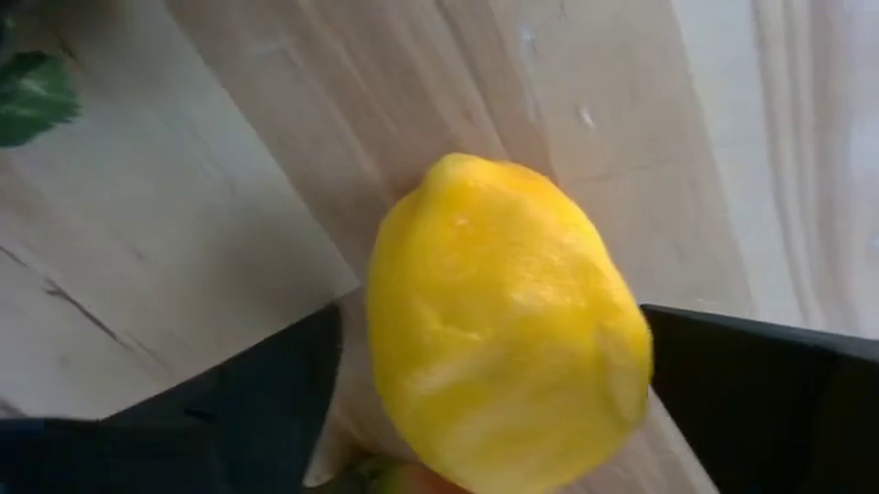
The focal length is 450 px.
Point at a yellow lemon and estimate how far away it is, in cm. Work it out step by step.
Position in the image: (501, 316)
Endpoints: (378, 390), (612, 262)
Span in the image = sqrt((612 - 378)^2 + (390 - 262)^2) = 267 px
Physical span ≈ 4.8 cm
Distance from the camera = focal length * physical span / span in the image = 450 * 4.8 / 267 = 8.1 cm
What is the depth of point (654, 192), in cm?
10.9
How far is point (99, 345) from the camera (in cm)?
10.4
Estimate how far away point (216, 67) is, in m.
0.086
